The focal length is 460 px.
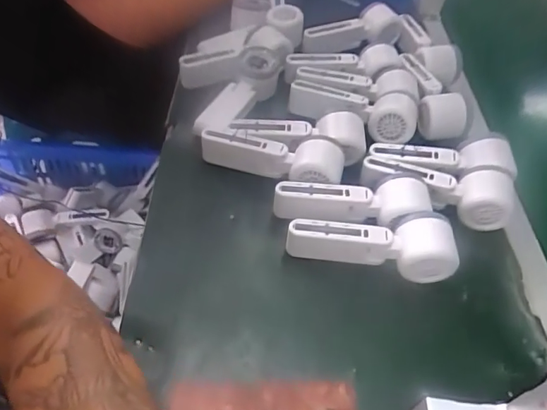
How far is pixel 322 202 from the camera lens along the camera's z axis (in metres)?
0.49

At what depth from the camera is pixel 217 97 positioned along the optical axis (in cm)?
56.0

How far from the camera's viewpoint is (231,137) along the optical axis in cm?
51.7

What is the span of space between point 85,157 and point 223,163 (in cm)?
53.3

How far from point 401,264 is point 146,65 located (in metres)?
0.50

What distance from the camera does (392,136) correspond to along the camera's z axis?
1.863ft

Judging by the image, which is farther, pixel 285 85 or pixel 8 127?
pixel 8 127

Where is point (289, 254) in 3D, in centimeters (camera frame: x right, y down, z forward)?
(1.6, 5.1, 47.9)

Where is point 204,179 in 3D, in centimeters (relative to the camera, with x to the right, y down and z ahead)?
(-8.1, -2.9, 53.7)

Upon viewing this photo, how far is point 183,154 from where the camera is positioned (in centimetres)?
55.1

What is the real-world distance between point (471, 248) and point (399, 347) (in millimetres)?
151

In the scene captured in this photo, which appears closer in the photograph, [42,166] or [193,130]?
[193,130]

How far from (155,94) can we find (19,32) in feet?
1.07

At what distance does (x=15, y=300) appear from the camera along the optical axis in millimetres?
276

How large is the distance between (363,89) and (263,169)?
176 mm

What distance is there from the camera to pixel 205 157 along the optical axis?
55.1 centimetres

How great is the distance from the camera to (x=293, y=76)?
620 millimetres

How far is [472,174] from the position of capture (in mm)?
518

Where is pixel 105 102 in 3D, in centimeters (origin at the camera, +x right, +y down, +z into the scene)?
(-31.9, -19.4, 87.2)

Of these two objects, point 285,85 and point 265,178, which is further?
point 285,85

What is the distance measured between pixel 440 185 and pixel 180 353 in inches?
12.84

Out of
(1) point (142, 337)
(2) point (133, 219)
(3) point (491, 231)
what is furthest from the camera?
(2) point (133, 219)

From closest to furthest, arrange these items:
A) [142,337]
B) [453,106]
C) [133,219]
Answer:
[142,337] < [453,106] < [133,219]
